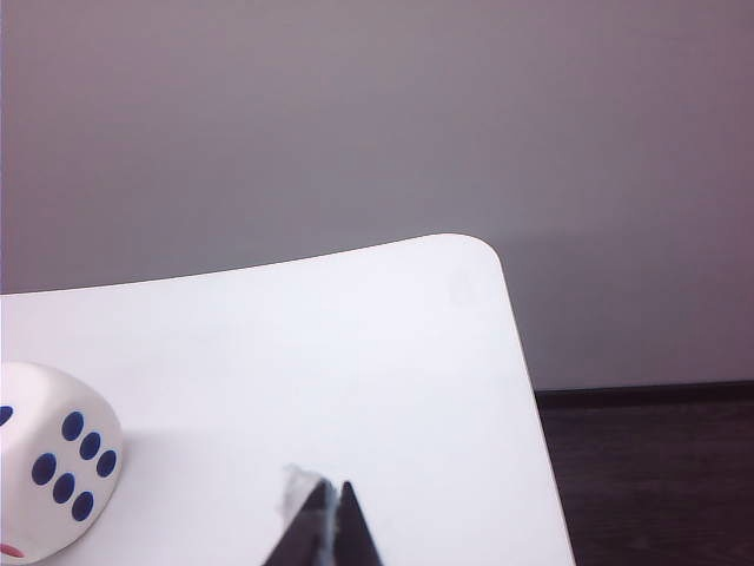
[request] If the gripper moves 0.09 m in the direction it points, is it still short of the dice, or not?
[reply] yes
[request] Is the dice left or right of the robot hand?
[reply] left
